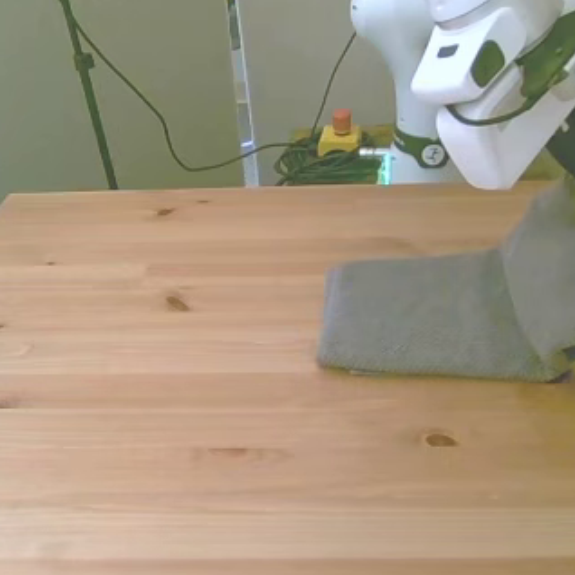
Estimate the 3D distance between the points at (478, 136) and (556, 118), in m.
0.083
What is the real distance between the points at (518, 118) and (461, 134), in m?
0.049
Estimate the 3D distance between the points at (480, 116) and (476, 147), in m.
0.022
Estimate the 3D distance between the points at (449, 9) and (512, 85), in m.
0.074
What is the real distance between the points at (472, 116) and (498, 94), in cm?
2.5
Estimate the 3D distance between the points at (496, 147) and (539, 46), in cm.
8.0
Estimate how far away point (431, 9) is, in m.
0.526
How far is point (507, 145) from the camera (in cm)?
53.6
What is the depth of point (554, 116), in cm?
55.5
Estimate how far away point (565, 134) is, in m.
0.573
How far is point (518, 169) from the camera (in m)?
0.544
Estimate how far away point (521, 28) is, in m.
0.501
